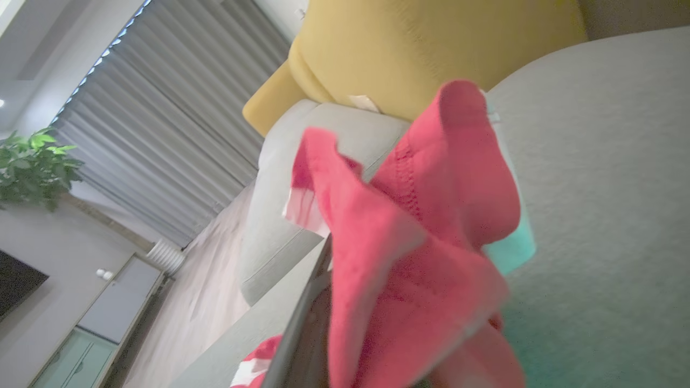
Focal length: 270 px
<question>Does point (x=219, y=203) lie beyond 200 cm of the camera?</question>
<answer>Yes.</answer>
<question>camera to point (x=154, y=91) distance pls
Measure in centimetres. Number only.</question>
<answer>301.4</answer>
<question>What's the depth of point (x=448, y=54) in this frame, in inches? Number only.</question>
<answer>16.5</answer>
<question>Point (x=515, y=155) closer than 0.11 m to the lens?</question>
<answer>No.</answer>
